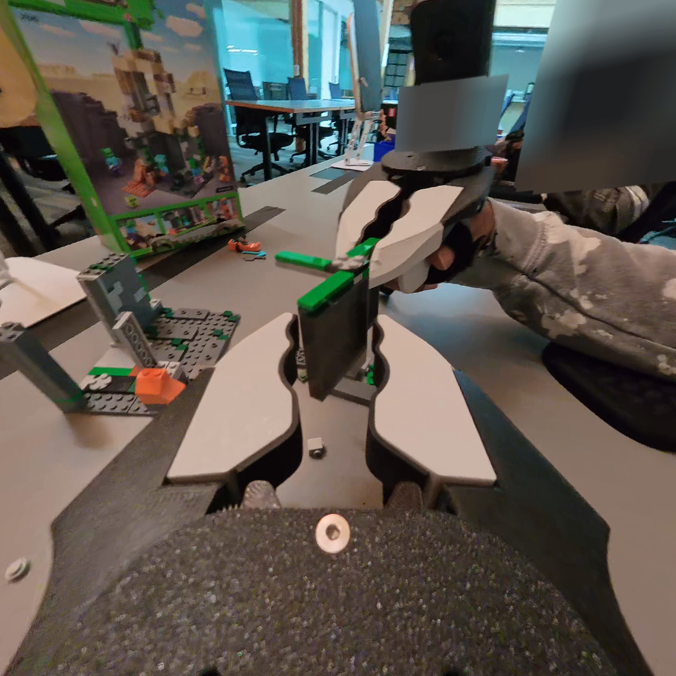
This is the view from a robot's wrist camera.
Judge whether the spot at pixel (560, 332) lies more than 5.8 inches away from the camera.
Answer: yes
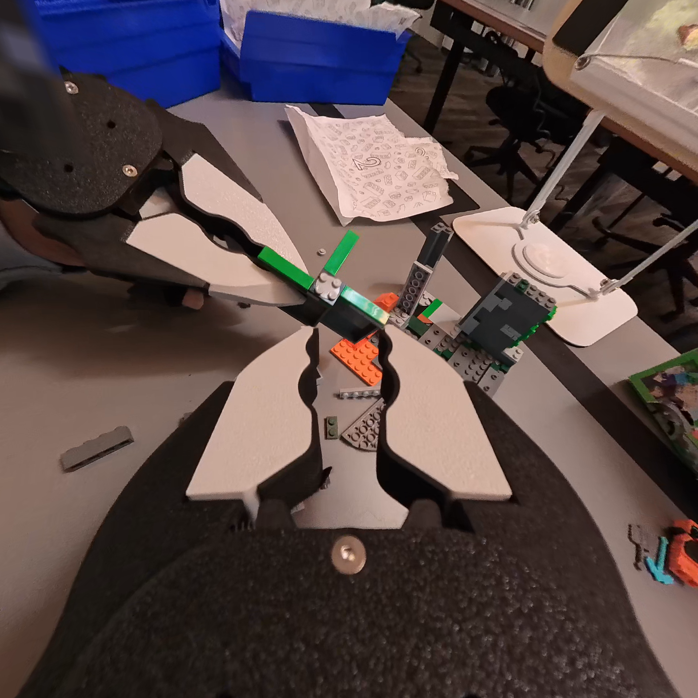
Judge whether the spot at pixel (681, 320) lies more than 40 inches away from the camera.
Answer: yes
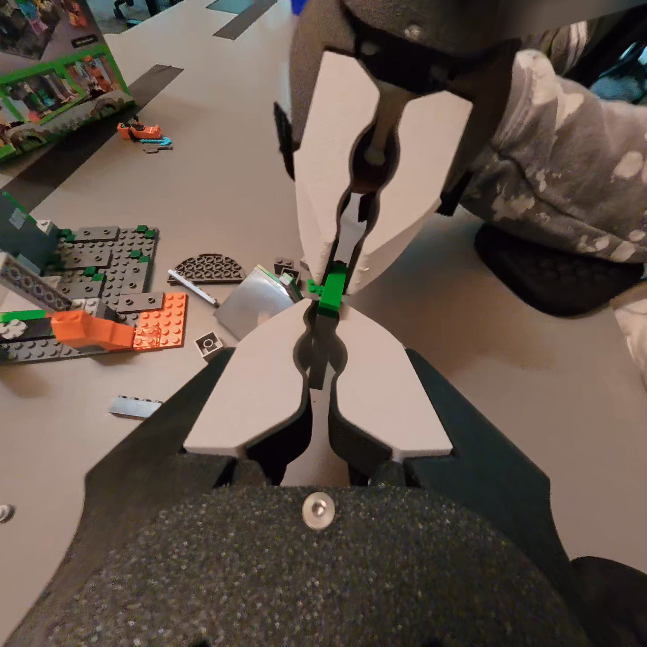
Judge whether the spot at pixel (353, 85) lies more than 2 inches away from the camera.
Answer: yes
